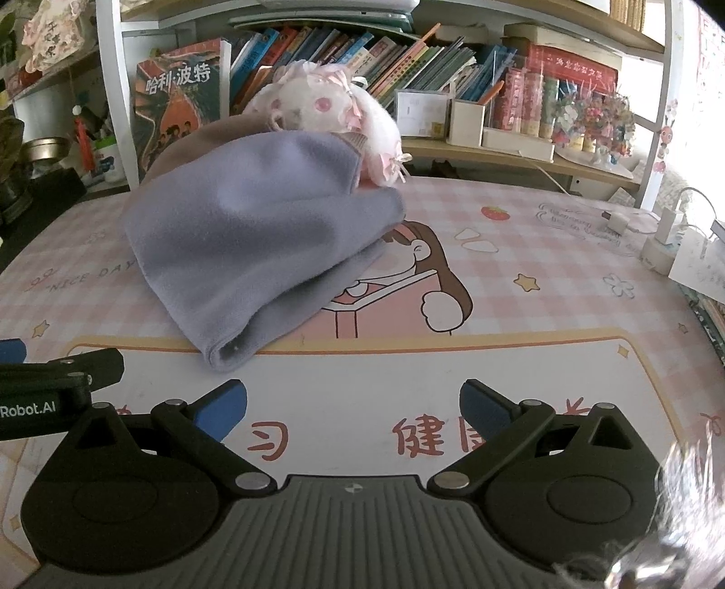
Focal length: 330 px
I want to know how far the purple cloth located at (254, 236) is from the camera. 243 millimeters
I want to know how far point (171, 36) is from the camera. 491 millimeters
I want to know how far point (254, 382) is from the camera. 208 millimeters
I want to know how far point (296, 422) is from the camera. 186 millimeters
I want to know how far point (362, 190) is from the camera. 421 millimeters
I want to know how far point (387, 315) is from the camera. 252 millimeters
